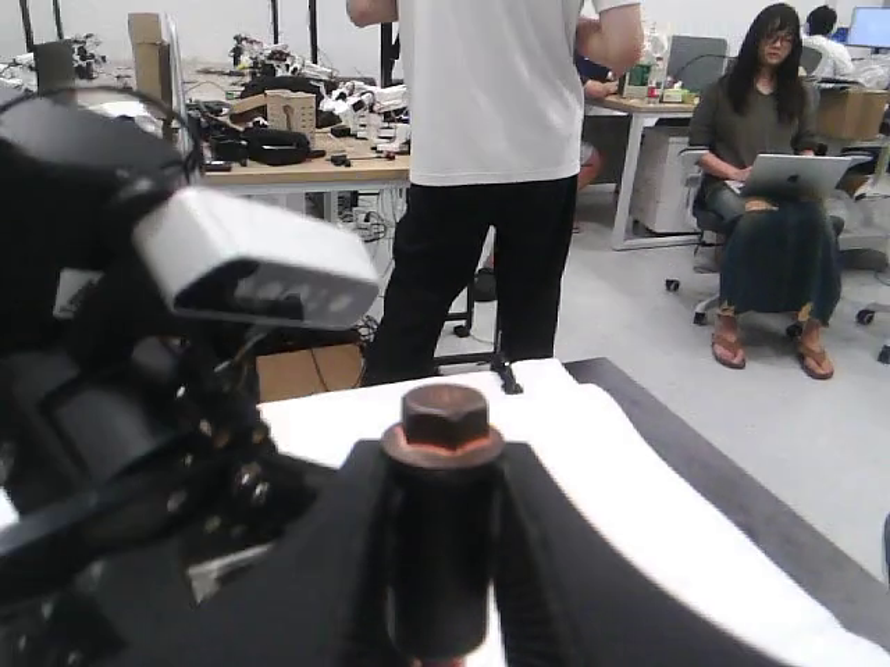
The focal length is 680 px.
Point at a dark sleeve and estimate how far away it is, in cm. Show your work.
Pixel: (702, 128)
Endpoints: (701, 146), (708, 88)
Size in pixels = √((708 − 701)² + (146 − 88)²) = 58 px
Physical size ≈ 24.0 cm
Depth = focal length × physical size ÷ size in pixels = 680 × 24.0 ÷ 58 = 281.4 cm
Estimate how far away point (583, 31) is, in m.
1.311
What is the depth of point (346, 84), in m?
1.995
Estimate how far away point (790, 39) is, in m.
2.620
